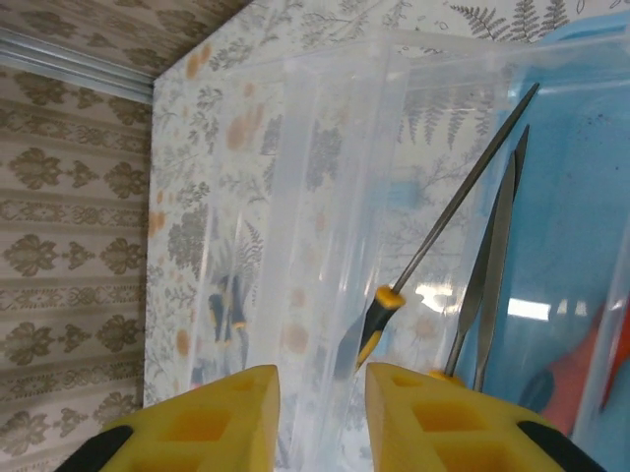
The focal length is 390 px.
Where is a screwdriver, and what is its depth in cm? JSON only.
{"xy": [388, 300], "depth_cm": 19.1}
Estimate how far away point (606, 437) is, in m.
0.20
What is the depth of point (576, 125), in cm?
21.0
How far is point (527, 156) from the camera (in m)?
0.23
